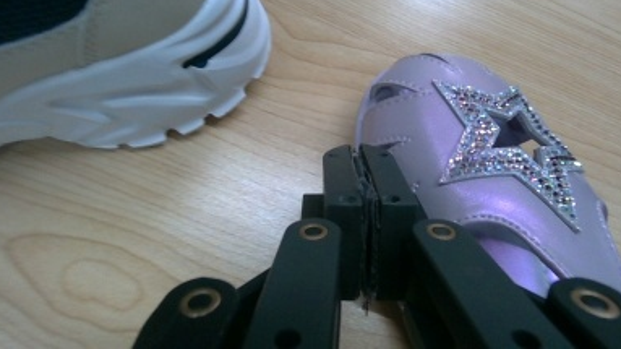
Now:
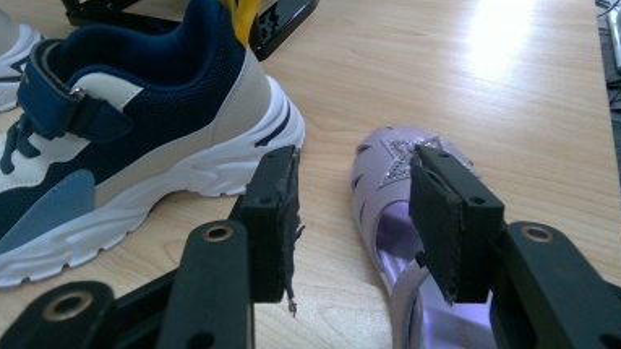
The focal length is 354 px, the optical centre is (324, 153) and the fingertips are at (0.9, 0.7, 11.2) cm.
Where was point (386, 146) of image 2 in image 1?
[446, 98]
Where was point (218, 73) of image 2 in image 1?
out of view
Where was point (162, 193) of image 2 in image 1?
out of view
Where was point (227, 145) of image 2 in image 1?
[125, 64]
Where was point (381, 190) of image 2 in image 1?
[446, 189]
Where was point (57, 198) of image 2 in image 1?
out of view
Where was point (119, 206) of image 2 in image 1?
out of view
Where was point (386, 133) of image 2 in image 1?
[437, 70]
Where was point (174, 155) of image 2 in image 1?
out of view
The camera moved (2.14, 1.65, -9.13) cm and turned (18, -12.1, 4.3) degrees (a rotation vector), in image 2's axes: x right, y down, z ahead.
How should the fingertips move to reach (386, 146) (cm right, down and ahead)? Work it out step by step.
Same point in image 1: (446, 98)
Lens distortion: small
Without the rotation = (446, 98) rotated by (-18, 12.1, -4.3) degrees = (537, 198)
Disparity in x = 537 - 386 = 151 px
Pixels from centre = 537 - 324 = 213 px
Depth = (focal length * move right - pixels from centre * move ahead) / disparity = (354 * 2.14 - 213 * (-9.13)) / 151 = (757.56 - (-1944.69)) / 151 = 2702.25 / 151 = 17.9 cm
Right of the camera = (x - centre x) * depth / focal length = (386 - 324) * 17.9 / 354 = 3.1 cm
Down from the camera = (y - centre y) * depth / focal length = (146 - 153) * 17.9 / 354 = -0.4 cm
Offset = (right, down, depth) - fingertips = (3.1, -0.4, 17.9) - (0.9, 0.7, 11.2) = (2.2, -1.1, 6.7) cm
If I closed now, would that point be between the fingertips? no
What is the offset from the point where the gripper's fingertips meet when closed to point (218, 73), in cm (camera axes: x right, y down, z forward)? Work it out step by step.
Same point in image 1: out of view, so can't triangulate
Depth ~ 17.9 cm
Right of the camera = (x - centre x) * depth / focal length = (218 - 324) * 17.9 / 354 = -5.4 cm
Down from the camera = (y - centre y) * depth / focal length = (73 - 153) * 17.9 / 354 = -4.0 cm
Offset = (right, down, depth) - fingertips = (-5.4, -4.0, 17.9) - (0.9, 0.7, 11.2) = (-6.3, -4.7, 6.7) cm
If I closed now, would that point be between the fingertips? no
